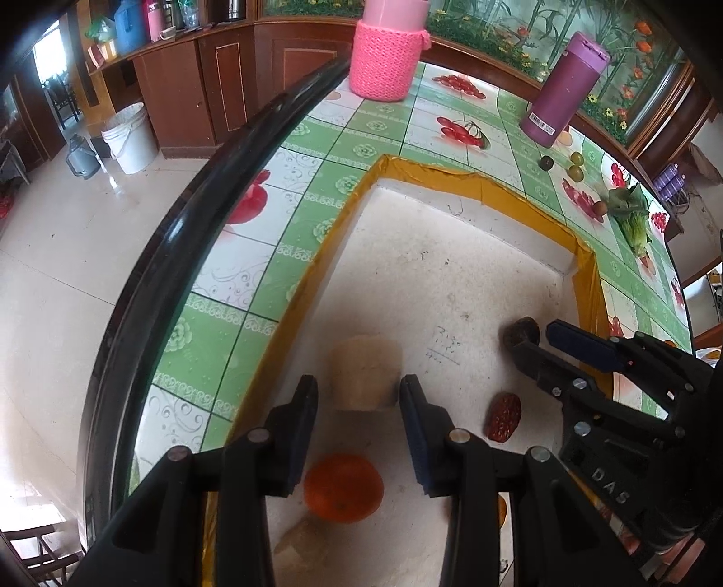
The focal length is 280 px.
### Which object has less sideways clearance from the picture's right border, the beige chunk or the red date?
the red date

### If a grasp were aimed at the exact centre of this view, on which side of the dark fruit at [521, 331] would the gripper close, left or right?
left

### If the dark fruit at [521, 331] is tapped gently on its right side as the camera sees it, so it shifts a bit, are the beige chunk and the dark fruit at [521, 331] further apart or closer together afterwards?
closer together

